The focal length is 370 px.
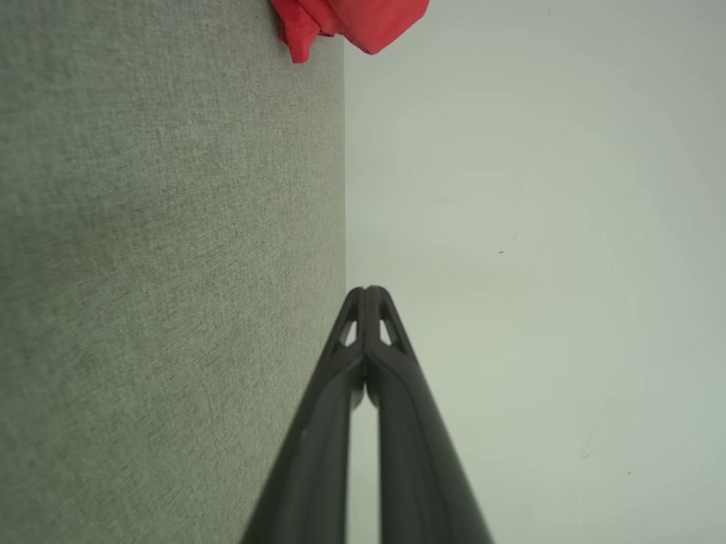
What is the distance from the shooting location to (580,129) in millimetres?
401

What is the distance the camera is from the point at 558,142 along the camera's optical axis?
1.337 feet

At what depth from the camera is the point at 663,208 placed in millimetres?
408

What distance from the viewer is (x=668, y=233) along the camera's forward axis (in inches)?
16.35

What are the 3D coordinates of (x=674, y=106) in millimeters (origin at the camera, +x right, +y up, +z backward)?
(333, 178, -382)

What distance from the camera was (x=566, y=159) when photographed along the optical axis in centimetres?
41.1

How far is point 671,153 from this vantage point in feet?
1.292

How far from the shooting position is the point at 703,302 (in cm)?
43.3

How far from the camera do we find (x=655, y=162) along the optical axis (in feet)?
1.306

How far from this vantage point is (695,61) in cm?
36.9
